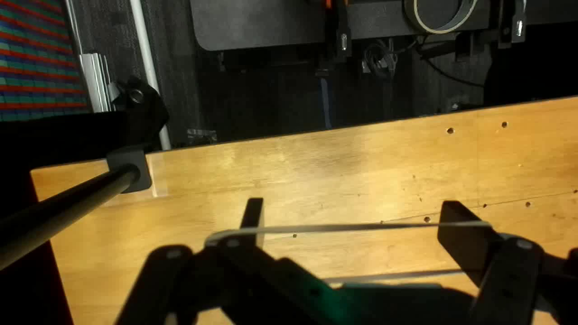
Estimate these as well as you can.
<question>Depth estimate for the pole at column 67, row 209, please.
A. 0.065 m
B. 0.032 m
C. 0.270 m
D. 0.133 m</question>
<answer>C. 0.270 m</answer>
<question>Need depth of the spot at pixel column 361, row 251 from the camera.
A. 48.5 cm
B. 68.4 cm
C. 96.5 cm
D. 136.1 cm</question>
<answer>A. 48.5 cm</answer>
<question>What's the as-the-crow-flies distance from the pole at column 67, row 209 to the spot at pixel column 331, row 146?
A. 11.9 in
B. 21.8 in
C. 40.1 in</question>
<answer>A. 11.9 in</answer>
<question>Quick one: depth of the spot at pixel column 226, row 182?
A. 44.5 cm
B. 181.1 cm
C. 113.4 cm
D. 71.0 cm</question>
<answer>A. 44.5 cm</answer>
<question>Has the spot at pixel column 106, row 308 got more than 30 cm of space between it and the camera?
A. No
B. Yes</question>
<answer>B. Yes</answer>
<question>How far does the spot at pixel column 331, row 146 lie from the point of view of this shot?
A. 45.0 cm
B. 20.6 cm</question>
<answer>A. 45.0 cm</answer>
